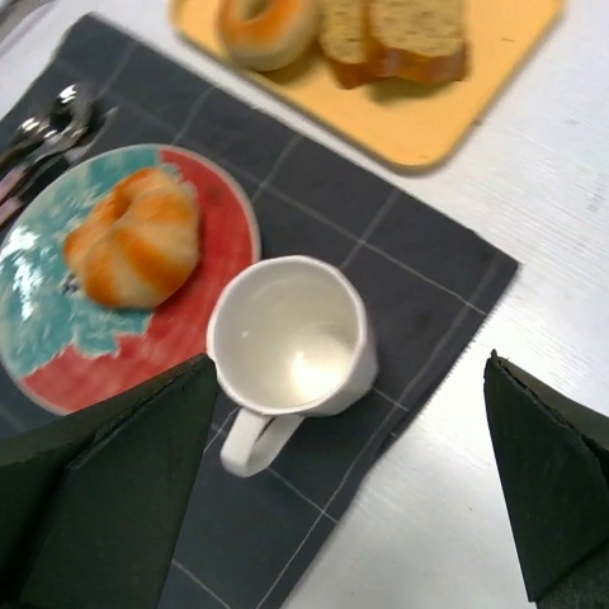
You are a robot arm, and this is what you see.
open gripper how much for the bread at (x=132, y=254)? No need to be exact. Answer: About 106 mm
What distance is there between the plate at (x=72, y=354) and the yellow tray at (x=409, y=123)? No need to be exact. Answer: About 320 mm
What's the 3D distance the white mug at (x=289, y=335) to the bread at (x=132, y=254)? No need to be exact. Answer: About 124 mm
